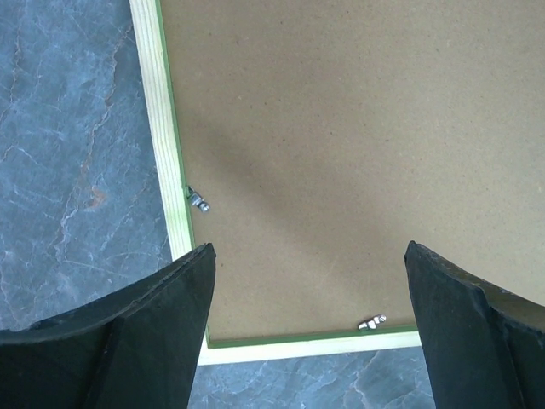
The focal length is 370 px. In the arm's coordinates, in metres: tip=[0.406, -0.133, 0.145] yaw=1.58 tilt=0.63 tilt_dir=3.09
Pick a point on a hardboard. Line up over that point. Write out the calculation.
Hardboard: pixel (383, 118)
Spot straight below the gripper: (304, 186)
Gap right in the picture ≈ 0.056 m
Gap up in the picture ≈ 0.049 m
Picture right, in the arm's axes = (cos(yaw), sin(yaw)) = (cos(1.58), sin(1.58)) = (-0.009, 1.000)
Picture up, in the arm's axes = (-sin(yaw), cos(yaw)) = (-1.000, -0.009)
Move = gap right · picture right + gap up · picture up = 0.056 · (-0.009, 1.000) + 0.049 · (-1.000, -0.009) = (-0.050, 0.056) m
Goal = tip + move = (0.406, -0.133) + (-0.050, 0.056) = (0.356, -0.077) m
Distance to move = √((-0.050)² + 0.056²) = 0.075 m
Lined up to begin with (within 0.02 m)? 0.075 ≥ 0.02, so no
